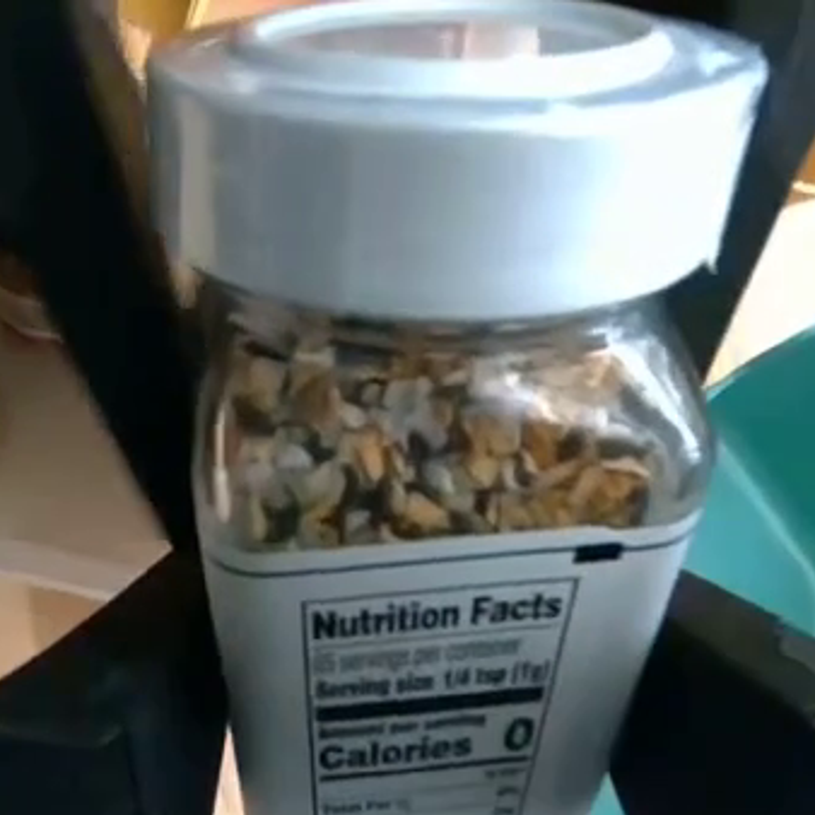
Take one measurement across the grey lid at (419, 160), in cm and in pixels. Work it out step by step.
Actual size ≈ 4.4 cm
Endpoints: (157, 160), (741, 160)
Size in the image = 741 − 157 = 584 px
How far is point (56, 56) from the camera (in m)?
0.061
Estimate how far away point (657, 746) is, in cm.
7.9
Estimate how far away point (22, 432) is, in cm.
24.5
